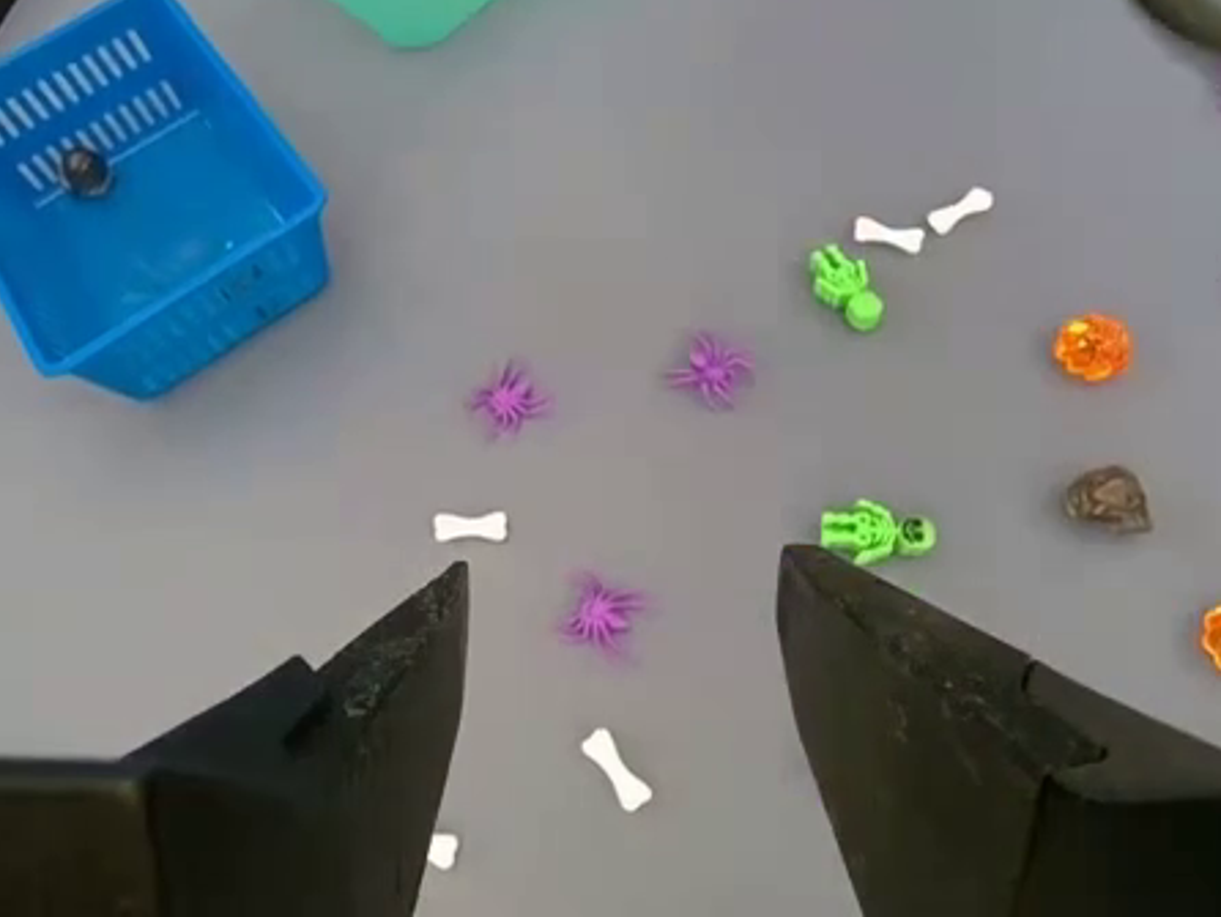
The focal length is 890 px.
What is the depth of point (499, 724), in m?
0.28
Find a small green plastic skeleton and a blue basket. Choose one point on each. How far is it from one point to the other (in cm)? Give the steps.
Small green plastic skeleton: at (858, 532), depth ≈ 28.5 cm
Blue basket: at (146, 272), depth ≈ 37.0 cm
Offset in the image plane ≈ 28.3 cm
Depth offset = 37.0 - 28.5 = 8.5 cm
Total distance = √(offset in the image plane² + depth offset²) = √(28.3² + 8.5²) = 29.5 cm
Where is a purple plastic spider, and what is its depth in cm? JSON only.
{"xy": [713, 373], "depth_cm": 32.1}
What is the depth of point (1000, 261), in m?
0.33
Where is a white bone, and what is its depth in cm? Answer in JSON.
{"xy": [633, 792], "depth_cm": 26.7}
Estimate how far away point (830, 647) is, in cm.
8.7
